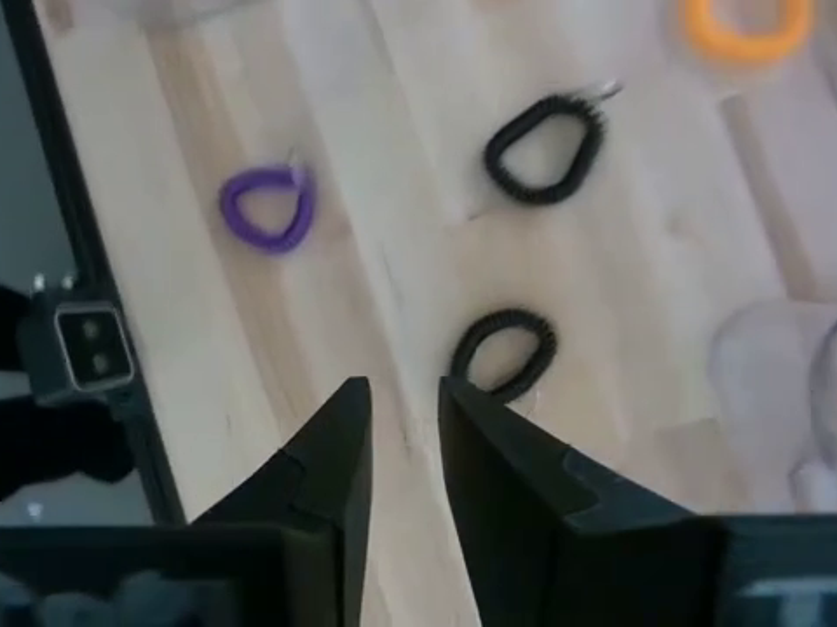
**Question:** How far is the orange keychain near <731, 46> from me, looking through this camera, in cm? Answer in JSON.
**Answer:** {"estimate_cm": 24.3}

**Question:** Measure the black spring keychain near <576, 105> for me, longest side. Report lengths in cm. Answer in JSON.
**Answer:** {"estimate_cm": 7.1}

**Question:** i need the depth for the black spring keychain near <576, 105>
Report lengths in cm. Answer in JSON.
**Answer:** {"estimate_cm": 25.8}

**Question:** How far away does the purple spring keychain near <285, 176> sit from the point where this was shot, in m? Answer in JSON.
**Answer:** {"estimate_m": 0.291}

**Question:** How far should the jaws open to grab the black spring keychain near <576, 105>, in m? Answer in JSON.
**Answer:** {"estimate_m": 0.040}

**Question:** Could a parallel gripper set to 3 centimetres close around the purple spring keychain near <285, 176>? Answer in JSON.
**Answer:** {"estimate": false}

